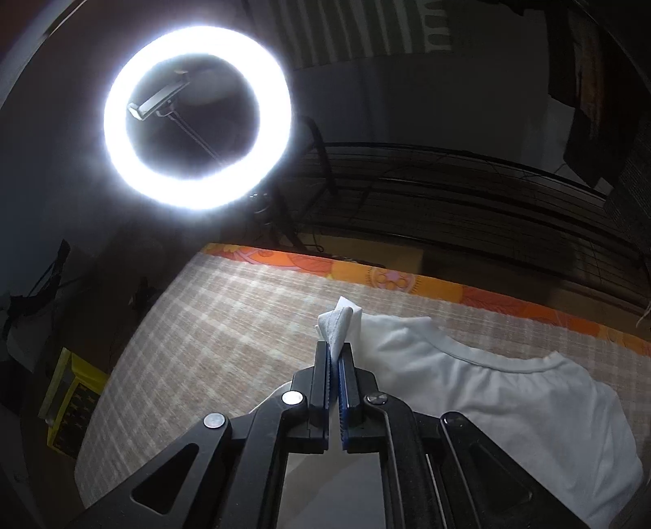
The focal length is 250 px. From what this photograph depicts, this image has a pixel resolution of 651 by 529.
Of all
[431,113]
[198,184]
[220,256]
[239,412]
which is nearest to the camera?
[239,412]

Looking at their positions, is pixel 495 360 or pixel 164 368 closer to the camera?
pixel 495 360

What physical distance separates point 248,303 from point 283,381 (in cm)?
10.8

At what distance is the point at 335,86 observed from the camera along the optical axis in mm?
935

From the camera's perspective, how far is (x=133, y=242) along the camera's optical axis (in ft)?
3.310

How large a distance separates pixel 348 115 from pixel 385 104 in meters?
0.207

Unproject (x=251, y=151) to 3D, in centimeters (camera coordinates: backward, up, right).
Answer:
(-28.3, 16.8, -10.0)

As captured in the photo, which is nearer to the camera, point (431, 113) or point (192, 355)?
point (192, 355)

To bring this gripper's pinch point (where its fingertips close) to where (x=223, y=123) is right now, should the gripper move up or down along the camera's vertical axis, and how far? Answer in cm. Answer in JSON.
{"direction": "up", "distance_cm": 23.0}

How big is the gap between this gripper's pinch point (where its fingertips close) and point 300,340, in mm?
104

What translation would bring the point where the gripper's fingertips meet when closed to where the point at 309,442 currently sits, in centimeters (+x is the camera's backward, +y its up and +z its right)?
(6.5, -1.2, -0.7)

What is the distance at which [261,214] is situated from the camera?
382 mm

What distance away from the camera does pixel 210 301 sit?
29.6 cm

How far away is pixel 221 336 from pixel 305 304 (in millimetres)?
102

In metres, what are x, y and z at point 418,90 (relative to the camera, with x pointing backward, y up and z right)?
(-0.795, 0.816, 0.385)

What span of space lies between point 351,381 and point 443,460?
46 millimetres

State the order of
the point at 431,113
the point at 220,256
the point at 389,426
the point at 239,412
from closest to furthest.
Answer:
the point at 389,426
the point at 239,412
the point at 220,256
the point at 431,113

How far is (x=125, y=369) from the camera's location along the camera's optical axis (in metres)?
0.257

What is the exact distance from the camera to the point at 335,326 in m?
0.130

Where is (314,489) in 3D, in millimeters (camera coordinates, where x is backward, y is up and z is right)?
(-137, -152, -10)

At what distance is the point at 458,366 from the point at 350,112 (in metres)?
1.238

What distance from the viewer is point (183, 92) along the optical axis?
0.624 feet

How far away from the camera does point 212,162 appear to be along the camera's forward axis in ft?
0.914

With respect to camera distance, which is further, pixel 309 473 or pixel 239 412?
pixel 239 412

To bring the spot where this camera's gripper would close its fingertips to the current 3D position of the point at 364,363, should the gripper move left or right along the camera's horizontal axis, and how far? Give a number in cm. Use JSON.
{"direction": "right", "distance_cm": 2.7}

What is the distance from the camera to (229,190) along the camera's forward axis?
1.020ft

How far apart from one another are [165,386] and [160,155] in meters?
0.289
